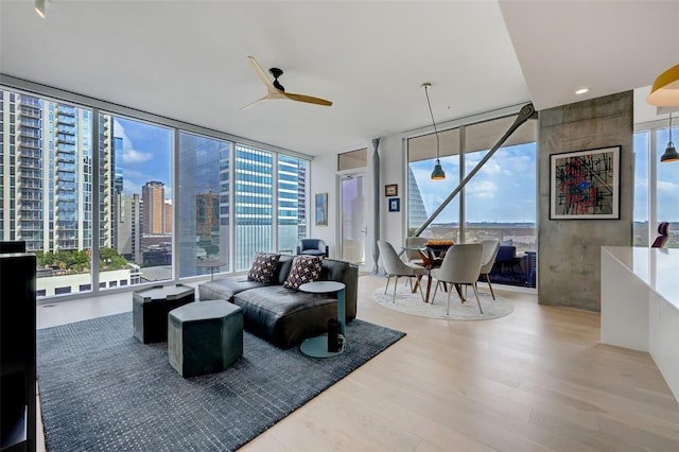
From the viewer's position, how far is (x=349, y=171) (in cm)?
695

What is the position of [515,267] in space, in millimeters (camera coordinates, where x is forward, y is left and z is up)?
(4676, -2894, -691)

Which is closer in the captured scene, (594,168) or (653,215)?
(594,168)

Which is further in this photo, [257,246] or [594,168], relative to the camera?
[257,246]

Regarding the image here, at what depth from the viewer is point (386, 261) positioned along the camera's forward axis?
412cm

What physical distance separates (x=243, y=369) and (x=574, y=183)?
177 inches

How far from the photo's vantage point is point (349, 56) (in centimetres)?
310

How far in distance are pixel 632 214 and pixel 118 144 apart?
7.25 meters

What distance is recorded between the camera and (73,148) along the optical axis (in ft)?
13.5

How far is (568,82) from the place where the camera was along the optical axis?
3.09 meters

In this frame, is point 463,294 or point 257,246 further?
point 257,246

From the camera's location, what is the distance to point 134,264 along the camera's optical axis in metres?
4.72

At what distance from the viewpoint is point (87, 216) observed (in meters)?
4.22

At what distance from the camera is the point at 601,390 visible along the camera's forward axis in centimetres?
188

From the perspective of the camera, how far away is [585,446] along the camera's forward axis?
1423 mm

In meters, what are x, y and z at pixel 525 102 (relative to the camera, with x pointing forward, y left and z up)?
(4.34, -2.85, 1.89)

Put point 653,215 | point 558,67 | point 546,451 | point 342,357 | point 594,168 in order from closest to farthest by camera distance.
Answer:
point 546,451 → point 342,357 → point 558,67 → point 594,168 → point 653,215

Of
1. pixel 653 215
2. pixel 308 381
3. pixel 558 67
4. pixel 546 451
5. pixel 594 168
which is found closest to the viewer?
pixel 546 451

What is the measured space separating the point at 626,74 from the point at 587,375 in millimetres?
2962

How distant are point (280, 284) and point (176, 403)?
177 centimetres

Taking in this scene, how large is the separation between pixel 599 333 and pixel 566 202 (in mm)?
1765

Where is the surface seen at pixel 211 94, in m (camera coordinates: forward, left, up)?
(4.05, 1.83, 1.87)

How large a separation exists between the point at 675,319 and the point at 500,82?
10.3 feet
